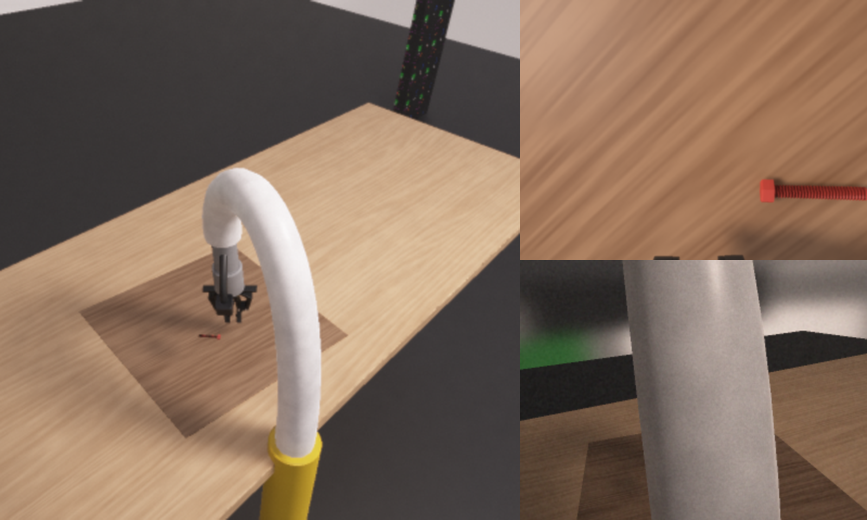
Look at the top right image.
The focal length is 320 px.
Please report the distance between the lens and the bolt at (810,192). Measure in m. Roughly 0.137 m.
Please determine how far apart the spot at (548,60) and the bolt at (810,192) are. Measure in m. Roughly 0.127 m.
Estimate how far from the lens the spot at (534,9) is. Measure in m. Roughly 0.138 m.
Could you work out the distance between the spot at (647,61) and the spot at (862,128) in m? Roughly 0.095 m.
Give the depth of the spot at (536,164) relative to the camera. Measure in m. Roughly 0.155 m.
